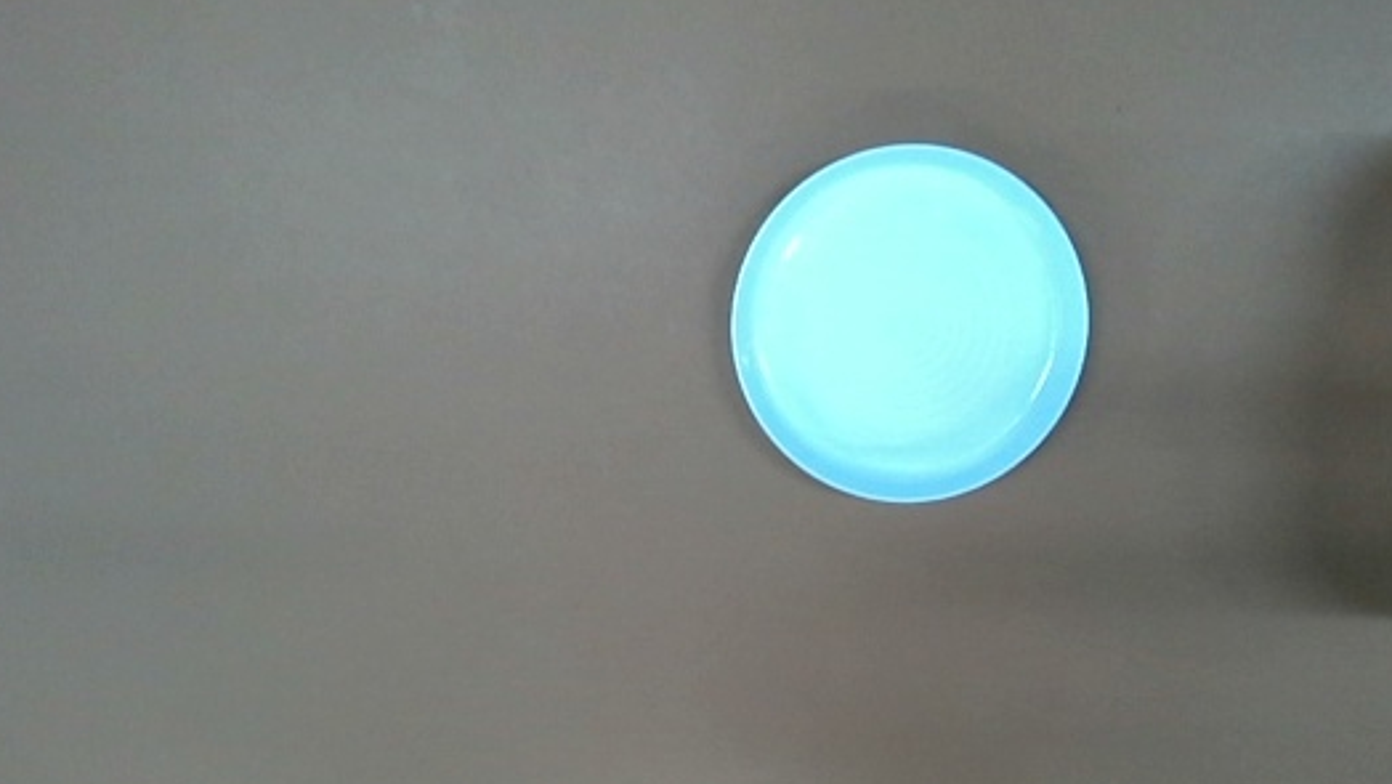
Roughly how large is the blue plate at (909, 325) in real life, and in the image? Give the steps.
Physical size ≈ 18.4 cm
Opposite edges: (783, 451), (1036, 197)
Apparent size = √((1036 - 783)² + (451 - 197)²) = 359 px
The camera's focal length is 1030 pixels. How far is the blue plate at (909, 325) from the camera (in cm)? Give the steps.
Distance = focal length × physical size / apparent size = 1030 × 18.4 / 359 = 52.8 cm
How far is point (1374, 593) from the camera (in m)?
0.57
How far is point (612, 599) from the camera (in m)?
0.60
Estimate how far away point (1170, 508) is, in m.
0.56
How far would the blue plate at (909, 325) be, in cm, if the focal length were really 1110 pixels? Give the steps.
Distance = focal length × physical size / apparent size = 1110 × 18.4 / 359 = 56.9 cm
